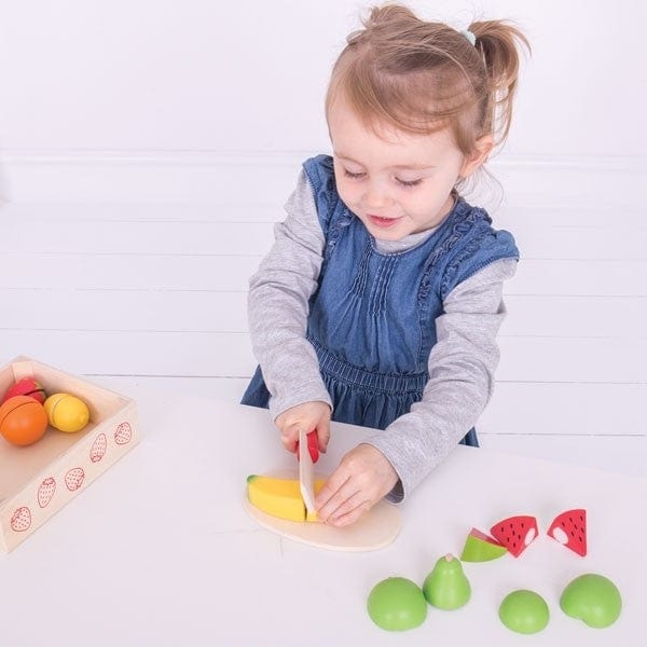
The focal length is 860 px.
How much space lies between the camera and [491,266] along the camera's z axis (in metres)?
1.06

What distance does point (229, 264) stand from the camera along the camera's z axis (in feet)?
7.63

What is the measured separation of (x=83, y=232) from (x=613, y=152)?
1.62m

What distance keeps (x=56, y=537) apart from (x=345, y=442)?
31 centimetres

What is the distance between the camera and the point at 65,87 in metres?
2.51

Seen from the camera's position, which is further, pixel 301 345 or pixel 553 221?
pixel 553 221

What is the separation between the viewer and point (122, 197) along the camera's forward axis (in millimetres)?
2682

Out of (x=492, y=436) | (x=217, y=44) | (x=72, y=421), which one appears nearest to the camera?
(x=72, y=421)

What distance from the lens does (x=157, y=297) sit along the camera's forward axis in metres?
2.18

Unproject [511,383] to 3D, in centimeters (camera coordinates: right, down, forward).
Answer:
(42, 13, 193)

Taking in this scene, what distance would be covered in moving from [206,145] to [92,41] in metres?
0.43

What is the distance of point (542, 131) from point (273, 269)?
172 centimetres

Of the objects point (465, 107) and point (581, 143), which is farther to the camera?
point (581, 143)

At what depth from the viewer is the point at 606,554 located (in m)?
0.78

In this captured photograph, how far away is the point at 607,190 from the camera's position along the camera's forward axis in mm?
2730

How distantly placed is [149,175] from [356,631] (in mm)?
2167

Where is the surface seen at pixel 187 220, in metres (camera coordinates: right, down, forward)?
(-0.41, -0.31, 2.57)

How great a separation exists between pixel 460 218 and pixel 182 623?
0.64m

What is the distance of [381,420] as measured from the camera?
3.97ft

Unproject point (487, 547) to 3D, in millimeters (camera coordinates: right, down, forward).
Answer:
(145, 198, 761)

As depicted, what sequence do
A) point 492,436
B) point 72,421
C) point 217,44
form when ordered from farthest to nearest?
point 217,44 > point 492,436 > point 72,421

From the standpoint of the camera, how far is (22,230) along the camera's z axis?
97.2 inches

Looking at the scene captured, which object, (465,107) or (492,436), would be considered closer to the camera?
(465,107)
